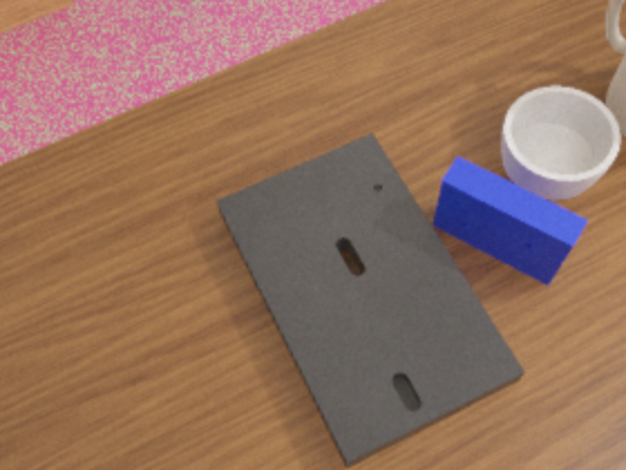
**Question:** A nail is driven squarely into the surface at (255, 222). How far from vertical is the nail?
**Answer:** 0°

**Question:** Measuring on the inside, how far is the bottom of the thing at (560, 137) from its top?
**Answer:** 3.3 centimeters

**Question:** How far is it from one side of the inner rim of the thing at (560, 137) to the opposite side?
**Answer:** 7.5 centimeters

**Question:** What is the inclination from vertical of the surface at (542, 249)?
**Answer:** 0°

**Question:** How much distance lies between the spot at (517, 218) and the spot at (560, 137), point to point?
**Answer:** 13.5 centimeters

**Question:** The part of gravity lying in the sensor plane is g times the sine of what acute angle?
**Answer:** 28°

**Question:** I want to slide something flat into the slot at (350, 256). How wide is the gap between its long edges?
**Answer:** 1.1 centimeters

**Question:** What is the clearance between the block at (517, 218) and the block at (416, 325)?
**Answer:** 0.8 centimeters

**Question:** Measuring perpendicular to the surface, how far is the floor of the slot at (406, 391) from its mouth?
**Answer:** 1.2 centimeters

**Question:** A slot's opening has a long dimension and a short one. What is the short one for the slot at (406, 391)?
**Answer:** 1.1 centimeters

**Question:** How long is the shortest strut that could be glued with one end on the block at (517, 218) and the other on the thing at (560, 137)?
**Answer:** 3.5 centimeters

